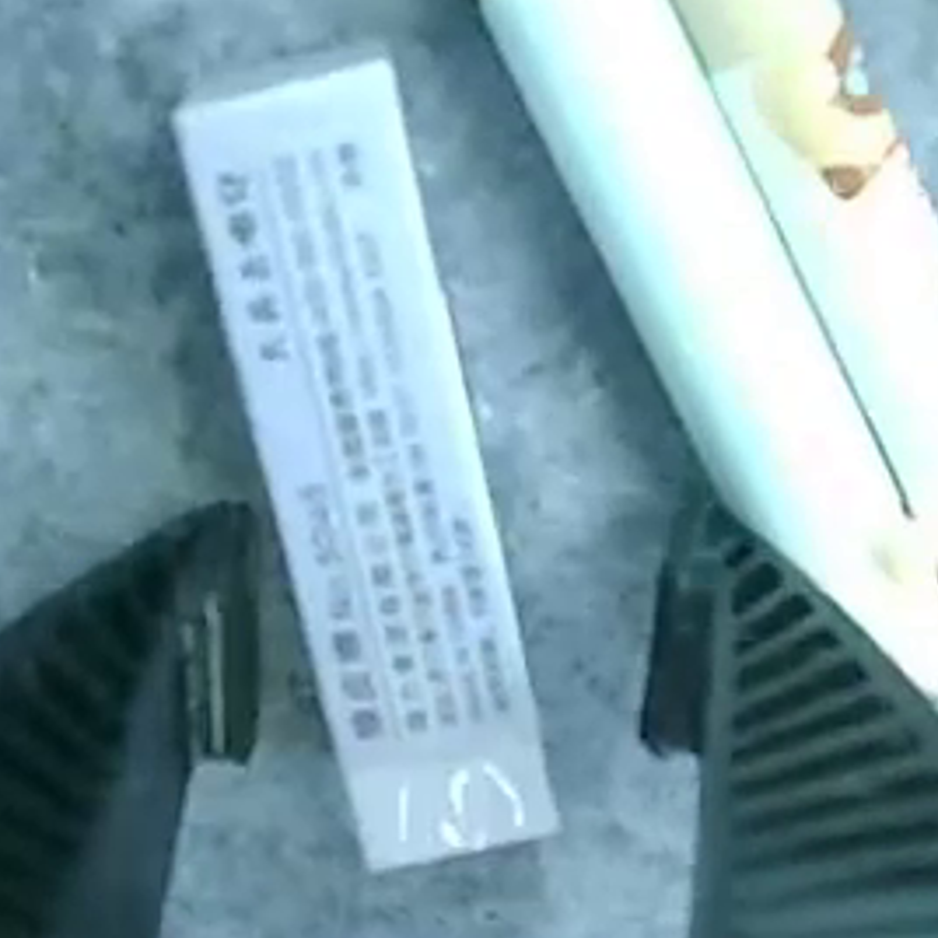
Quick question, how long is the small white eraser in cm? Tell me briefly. Maybe 6.6 cm.
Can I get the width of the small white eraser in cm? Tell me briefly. Roughly 1.7 cm.
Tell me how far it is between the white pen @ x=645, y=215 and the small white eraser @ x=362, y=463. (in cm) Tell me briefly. Around 3.0 cm.
